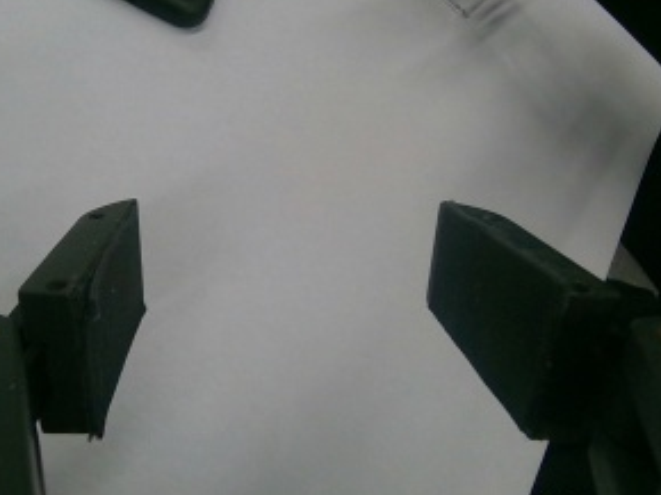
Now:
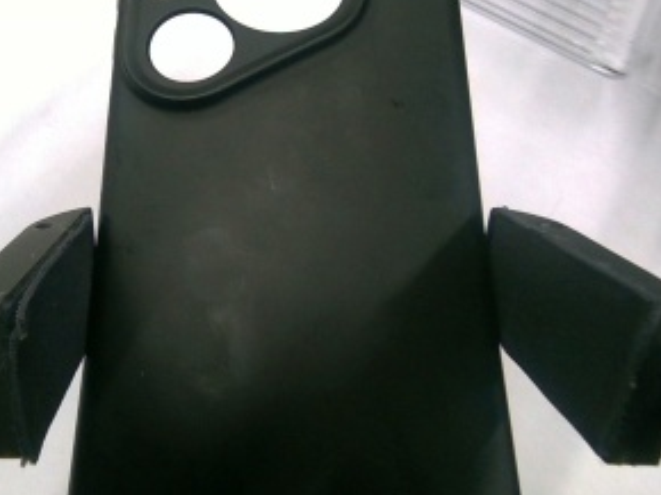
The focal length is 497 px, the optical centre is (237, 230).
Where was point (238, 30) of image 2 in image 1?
out of view
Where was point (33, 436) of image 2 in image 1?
on the gripper
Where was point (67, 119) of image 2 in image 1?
out of view
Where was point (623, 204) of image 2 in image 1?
[447, 68]
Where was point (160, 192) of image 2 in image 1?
out of view
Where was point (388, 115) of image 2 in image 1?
out of view
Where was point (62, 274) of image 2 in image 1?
on the gripper
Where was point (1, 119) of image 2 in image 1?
out of view
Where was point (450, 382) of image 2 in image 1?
out of view
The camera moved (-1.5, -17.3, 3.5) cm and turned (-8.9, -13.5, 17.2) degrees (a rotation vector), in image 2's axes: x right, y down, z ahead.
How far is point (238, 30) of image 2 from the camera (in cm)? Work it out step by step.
In image 1: out of view, so can't triangulate
Depth by eye ≈ 10.5 cm
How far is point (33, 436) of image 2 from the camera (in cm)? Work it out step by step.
In image 1: it moves with the camera, so can't triangulate
Depth by eye ≈ 7.1 cm
